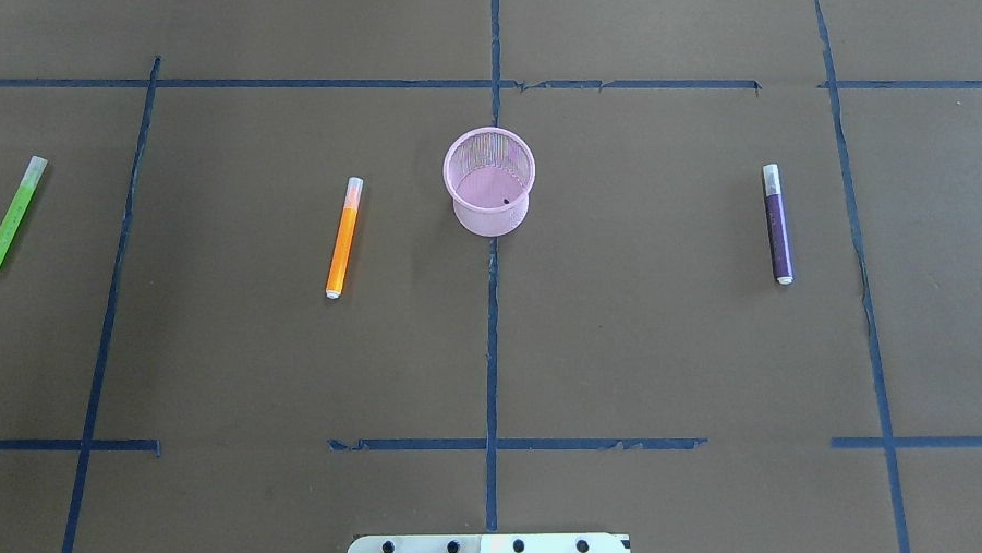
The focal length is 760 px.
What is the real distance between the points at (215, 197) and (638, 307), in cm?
47.9
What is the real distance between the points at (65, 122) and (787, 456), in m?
0.863
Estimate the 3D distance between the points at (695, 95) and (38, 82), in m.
0.771
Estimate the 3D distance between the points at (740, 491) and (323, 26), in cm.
69.0
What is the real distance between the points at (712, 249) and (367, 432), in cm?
40.8
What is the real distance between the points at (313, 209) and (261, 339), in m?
0.148
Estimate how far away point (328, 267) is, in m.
0.814
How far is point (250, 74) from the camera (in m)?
0.898
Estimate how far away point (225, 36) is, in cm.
91.7
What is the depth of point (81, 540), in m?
0.720
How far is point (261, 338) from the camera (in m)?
0.793
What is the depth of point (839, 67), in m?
0.906
